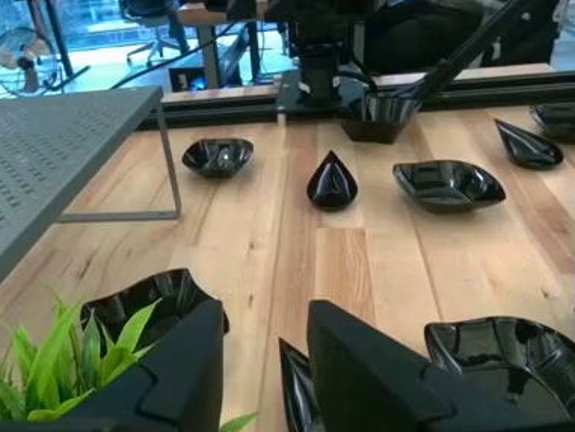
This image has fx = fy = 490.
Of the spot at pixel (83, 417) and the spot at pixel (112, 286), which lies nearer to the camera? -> The spot at pixel (83, 417).
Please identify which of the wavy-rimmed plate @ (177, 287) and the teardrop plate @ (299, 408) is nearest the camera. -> The teardrop plate.
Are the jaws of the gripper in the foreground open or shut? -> Open
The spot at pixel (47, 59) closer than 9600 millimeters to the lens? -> Yes.
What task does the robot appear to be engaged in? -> The robot appears to be handling black dishes on a wooden table.
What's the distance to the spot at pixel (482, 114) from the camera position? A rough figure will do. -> 693 millimeters.
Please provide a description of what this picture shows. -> The picture shows a wooden surface with several glossy black dishes of various shapes, a grey perforated metal stand, green leaves and a dark gripper in the foreground, with an office-like area behind.
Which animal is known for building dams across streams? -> The beaver is known for building dams across streams.
